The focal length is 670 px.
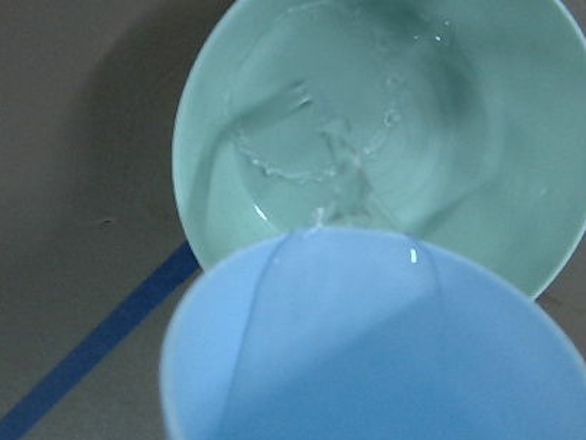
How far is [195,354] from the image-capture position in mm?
133

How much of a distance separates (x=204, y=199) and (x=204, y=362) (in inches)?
2.72

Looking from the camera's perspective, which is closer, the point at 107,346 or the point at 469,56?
the point at 469,56

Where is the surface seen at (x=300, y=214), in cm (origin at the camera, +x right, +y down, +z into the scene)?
(0.3, -0.2, 22.6)

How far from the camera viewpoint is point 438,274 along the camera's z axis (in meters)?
0.147

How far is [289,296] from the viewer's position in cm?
15.0

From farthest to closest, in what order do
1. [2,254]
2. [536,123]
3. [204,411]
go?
[2,254], [536,123], [204,411]

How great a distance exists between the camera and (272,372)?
15.6 centimetres

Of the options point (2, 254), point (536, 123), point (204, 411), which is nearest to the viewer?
point (204, 411)

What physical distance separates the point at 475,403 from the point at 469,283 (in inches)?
1.03

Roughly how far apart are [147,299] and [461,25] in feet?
0.454

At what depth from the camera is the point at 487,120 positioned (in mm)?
220

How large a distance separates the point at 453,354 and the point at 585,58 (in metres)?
0.089

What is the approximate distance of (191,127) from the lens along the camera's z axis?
0.590 ft

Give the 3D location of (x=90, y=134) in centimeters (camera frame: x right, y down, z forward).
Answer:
(-6.7, -2.8, 21.6)

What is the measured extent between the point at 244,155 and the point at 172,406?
0.117 meters

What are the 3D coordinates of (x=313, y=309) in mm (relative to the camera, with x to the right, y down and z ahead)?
(5, 20, 152)

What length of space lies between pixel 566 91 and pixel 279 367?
0.112 meters

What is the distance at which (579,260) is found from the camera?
24.4 cm

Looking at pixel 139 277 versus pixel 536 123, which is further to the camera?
pixel 139 277

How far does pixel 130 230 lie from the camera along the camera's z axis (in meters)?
0.226

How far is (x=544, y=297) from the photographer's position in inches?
9.74

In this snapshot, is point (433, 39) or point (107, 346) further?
point (107, 346)
